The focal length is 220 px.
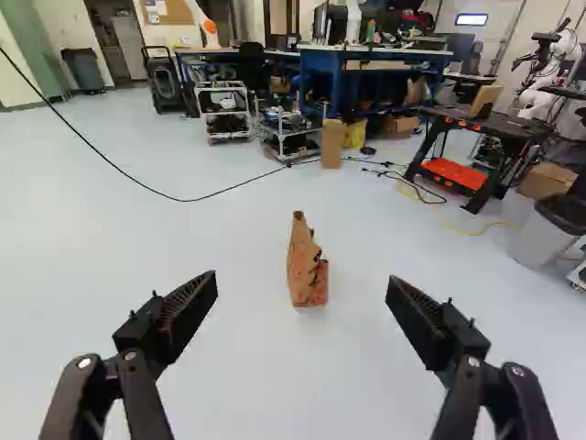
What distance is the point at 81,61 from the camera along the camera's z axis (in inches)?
179.67

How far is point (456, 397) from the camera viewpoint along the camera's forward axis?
0.088 meters

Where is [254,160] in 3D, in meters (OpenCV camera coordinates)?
(-0.498, -0.743, 2.374)

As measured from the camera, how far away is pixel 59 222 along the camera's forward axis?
1549mm

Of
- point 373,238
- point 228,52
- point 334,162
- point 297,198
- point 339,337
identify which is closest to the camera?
point 339,337

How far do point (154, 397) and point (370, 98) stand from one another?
10.198 ft

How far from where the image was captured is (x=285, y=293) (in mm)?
1151

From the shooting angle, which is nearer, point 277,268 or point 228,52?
point 277,268

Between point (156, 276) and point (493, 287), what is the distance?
1.870 metres

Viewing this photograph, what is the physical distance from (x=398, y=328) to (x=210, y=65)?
4.187 m

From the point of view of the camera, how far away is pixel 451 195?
191.2 centimetres

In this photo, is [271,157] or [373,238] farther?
[271,157]

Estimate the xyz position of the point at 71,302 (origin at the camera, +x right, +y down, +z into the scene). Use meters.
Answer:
(-1.151, 0.370, 1.082)

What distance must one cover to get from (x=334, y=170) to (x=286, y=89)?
2.583 m

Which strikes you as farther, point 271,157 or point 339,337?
point 271,157

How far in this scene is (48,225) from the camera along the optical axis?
1516mm

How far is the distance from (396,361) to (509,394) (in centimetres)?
99.2

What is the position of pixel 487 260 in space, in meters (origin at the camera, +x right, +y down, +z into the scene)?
(1.161, 0.193, 1.341)

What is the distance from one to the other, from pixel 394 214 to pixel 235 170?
1.530 metres

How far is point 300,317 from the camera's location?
1050 mm

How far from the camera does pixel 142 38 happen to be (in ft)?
16.982

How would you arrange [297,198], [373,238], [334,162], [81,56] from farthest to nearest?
[81,56]
[334,162]
[297,198]
[373,238]

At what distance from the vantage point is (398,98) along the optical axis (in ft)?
9.129
